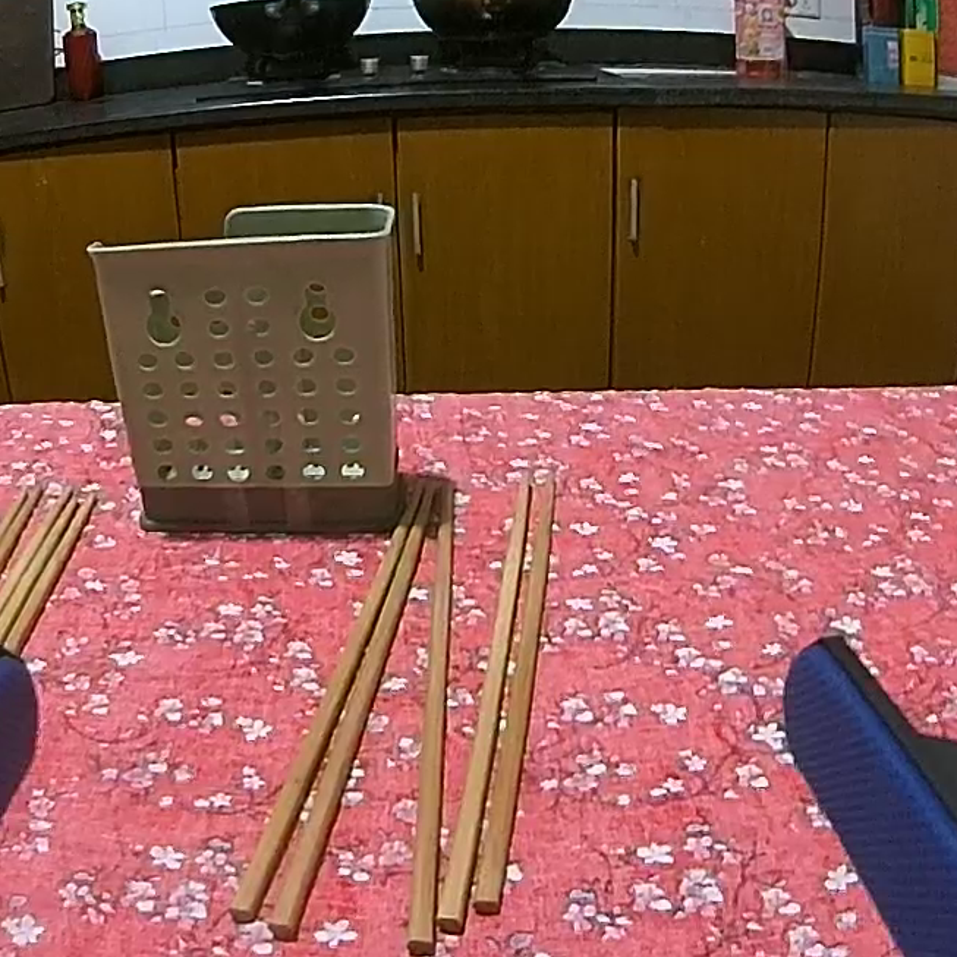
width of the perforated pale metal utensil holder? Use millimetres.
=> The real width of the perforated pale metal utensil holder is roughly 131 mm.
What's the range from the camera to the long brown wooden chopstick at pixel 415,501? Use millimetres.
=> From the lens, the long brown wooden chopstick at pixel 415,501 is about 444 mm away.
